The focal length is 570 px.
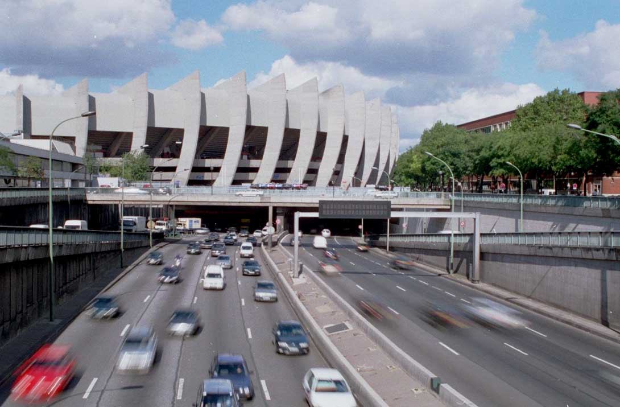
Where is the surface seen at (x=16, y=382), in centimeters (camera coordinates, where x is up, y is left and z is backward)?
(-618, 1011, -1978)

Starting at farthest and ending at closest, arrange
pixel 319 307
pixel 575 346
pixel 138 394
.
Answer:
1. pixel 319 307
2. pixel 575 346
3. pixel 138 394

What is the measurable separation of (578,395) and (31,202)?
5160 cm

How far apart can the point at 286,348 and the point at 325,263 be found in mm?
33348

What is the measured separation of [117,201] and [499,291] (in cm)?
5112

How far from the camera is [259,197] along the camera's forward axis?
75.1 m

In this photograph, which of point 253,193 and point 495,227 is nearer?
point 495,227

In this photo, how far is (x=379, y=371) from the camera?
21.4 meters

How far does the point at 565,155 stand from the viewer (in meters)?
56.9

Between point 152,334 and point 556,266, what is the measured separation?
24752 millimetres

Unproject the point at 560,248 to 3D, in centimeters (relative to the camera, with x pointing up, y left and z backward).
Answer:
(-275, -1535, -3512)

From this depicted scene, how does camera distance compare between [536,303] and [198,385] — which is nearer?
[198,385]

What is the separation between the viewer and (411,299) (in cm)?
3800

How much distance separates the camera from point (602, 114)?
145 feet

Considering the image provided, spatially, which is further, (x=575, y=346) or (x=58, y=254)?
(x=58, y=254)

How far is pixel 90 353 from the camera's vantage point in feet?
78.1

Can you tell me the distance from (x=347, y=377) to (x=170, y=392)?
20.3 ft

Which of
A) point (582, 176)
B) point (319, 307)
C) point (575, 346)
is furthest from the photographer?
point (582, 176)

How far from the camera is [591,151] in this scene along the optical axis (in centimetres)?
4684

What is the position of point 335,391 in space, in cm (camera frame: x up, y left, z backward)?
(-596, -80, -1822)

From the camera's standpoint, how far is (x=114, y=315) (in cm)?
3066

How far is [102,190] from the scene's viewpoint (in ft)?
248

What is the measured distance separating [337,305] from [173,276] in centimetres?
1490
